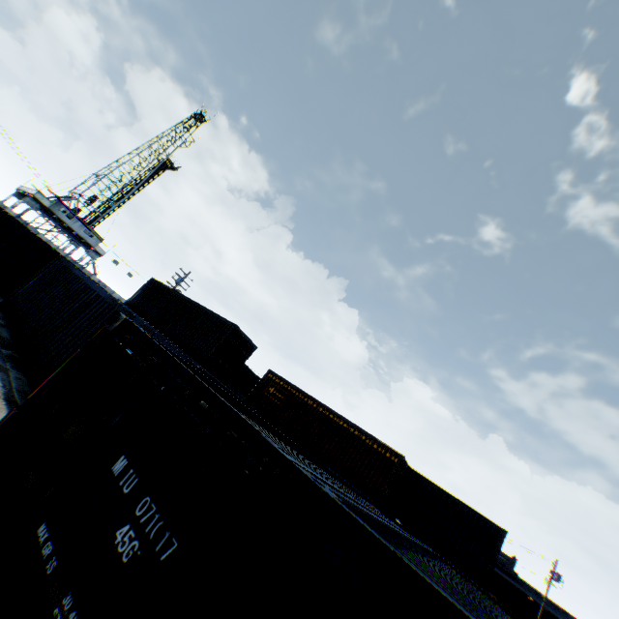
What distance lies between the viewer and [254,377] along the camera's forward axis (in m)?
38.9

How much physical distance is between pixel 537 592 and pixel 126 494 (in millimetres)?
66377

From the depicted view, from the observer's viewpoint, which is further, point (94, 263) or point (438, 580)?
point (94, 263)

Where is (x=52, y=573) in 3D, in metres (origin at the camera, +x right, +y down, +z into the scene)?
(-1.49, 1.53, 1.80)

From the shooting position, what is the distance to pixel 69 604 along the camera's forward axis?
1.66 m

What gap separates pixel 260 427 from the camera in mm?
4809

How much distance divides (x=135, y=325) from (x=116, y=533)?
72.0 inches

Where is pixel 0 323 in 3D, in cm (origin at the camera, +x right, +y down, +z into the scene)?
(-1085, 49, 1087)

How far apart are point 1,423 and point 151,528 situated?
2.15 m

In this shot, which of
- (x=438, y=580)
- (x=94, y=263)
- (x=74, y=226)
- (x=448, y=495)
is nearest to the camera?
(x=438, y=580)

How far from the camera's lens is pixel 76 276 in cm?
1193

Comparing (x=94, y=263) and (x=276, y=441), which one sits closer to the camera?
(x=276, y=441)

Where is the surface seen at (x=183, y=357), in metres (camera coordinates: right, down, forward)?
(-2.79, 1.06, 6.85)

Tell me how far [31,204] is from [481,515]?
2191 inches

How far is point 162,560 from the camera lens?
1625mm

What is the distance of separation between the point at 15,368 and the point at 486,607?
1169 cm

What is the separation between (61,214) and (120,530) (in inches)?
2034

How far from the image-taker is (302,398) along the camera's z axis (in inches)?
901

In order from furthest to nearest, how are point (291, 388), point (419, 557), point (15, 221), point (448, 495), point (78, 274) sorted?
point (291, 388) → point (448, 495) → point (15, 221) → point (78, 274) → point (419, 557)

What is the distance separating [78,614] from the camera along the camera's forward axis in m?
1.61

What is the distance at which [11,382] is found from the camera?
7648 mm

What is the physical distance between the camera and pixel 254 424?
4738 millimetres

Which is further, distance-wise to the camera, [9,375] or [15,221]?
[15,221]
